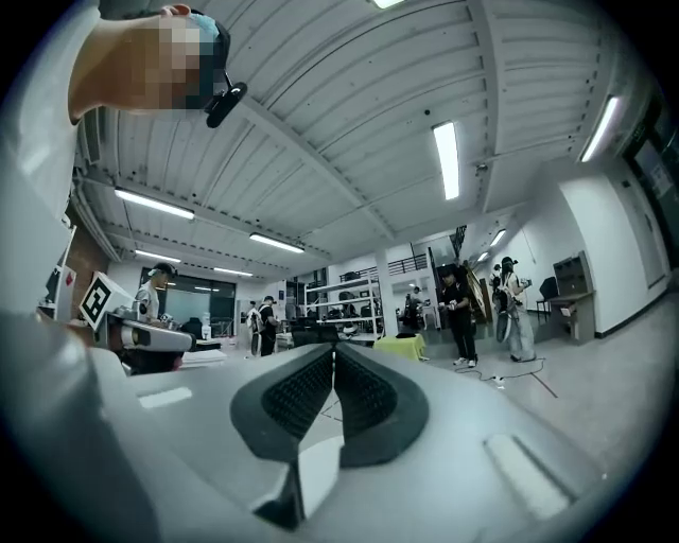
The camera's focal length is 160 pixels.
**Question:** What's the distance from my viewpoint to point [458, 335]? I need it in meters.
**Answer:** 2.38m

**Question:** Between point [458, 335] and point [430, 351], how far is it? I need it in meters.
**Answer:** 0.84m

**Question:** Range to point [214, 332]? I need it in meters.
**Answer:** 5.44m

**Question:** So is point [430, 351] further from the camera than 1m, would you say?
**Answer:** Yes

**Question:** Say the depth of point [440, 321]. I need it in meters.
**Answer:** 4.33m

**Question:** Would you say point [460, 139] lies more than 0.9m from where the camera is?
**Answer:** Yes

